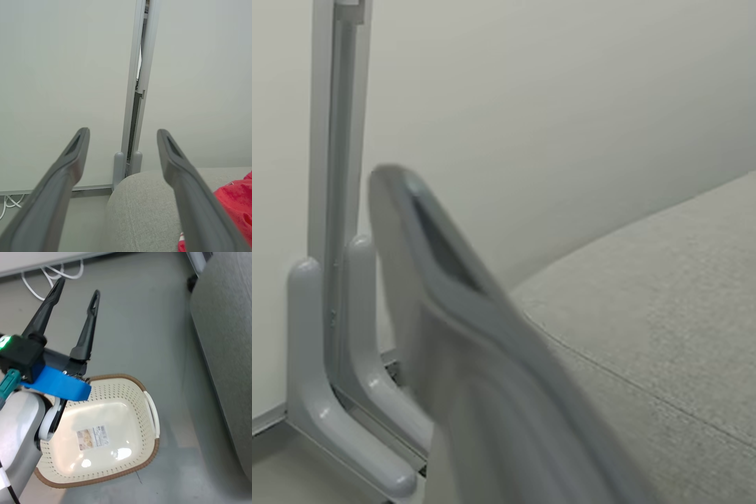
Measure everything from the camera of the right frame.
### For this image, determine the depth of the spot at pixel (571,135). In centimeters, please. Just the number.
105.1

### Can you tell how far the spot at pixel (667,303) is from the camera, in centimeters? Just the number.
53.6

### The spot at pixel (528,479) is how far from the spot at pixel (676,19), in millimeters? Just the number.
1161

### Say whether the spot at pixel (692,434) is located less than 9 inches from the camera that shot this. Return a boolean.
false

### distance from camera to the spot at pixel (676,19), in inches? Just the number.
45.3

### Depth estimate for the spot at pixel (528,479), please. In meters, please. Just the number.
0.067

